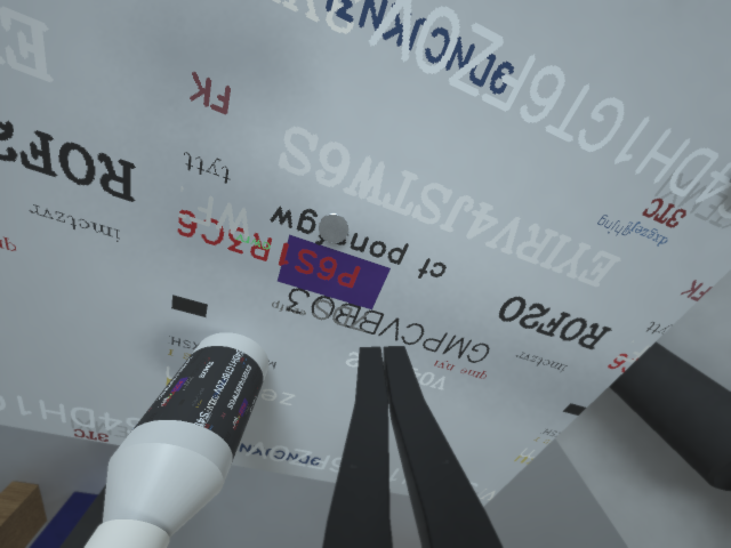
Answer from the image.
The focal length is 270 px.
Measured from the camera, the closer of the spot at (425, 333) and the bottle at (182, 444) is the bottle at (182, 444).
Measured from the camera, the spot at (473, 359) sits behind the coin at (334, 227) by 5 cm.
The spot at (717, 289) sits 36 cm from the camera.
The image puts the spot at (178, 135) at a depth of 15 cm.
The spot at (306, 341) has a depth from the camera of 21 cm.
The spot at (214, 367) has a depth from the camera of 18 cm.
The camera depth at the spot at (311, 336) is 21 cm.
Straight-line distance, the coin at (334, 227) to the bottle at (182, 444): 14 cm.
